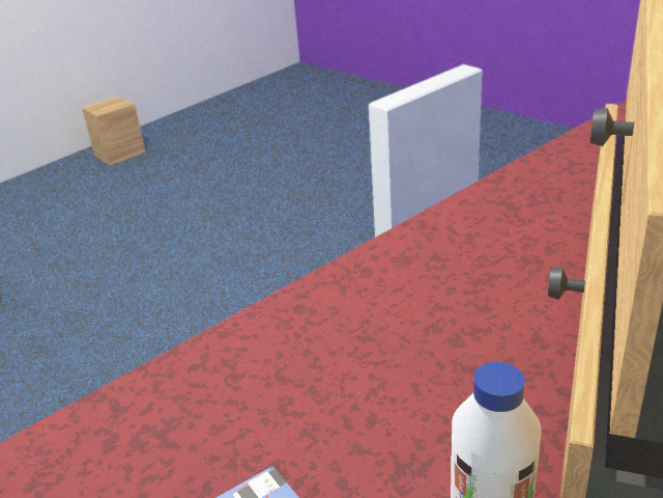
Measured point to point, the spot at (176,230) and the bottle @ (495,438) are 80.5 inches apart.
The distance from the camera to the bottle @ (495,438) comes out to 17.7 inches.
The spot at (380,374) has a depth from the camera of 25.7 inches.
